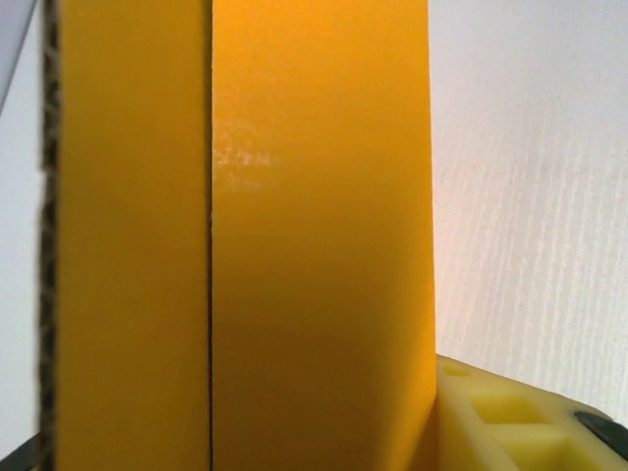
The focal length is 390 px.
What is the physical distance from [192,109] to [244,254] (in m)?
0.025

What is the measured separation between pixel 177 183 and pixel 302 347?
0.034 metres

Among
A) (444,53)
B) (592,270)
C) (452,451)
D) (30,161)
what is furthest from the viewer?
(30,161)

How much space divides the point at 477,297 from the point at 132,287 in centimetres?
17.4

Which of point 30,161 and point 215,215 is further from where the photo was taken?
point 30,161

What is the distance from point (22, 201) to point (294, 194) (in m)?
0.393

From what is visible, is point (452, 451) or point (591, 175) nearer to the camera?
point (452, 451)

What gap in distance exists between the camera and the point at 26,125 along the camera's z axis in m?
0.373

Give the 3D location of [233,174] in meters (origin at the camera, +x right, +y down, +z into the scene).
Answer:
(-0.013, -0.010, 0.063)

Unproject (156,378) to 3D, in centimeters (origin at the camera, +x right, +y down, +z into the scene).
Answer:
(-2.5, 2.3, 6.1)

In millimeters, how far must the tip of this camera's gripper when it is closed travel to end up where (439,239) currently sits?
133

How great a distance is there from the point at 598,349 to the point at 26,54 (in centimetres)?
53.5

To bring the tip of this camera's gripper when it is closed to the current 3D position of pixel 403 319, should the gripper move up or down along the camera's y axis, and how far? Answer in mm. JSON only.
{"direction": "up", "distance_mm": 20}

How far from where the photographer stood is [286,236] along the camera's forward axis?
63mm

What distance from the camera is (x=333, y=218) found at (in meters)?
0.065

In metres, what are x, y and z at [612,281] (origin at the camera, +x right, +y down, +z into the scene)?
(0.136, 0.021, 0.172)

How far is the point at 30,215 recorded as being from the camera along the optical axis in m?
0.344

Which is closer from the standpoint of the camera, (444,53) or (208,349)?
(208,349)

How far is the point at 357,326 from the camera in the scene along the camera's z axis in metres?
0.065

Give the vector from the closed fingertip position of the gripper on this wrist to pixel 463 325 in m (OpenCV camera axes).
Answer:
(0.075, 0.011, 0.100)

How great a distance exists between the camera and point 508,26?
0.211 meters

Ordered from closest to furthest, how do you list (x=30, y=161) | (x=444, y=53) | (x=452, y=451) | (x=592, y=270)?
1. (x=452, y=451)
2. (x=592, y=270)
3. (x=444, y=53)
4. (x=30, y=161)

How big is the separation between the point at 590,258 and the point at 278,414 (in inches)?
7.01

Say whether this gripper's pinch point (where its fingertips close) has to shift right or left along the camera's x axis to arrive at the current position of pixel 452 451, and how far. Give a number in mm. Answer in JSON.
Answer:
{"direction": "right", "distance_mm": 19}

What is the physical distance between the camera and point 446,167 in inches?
8.26

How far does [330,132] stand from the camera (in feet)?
0.213

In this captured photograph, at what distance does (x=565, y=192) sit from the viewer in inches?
7.30
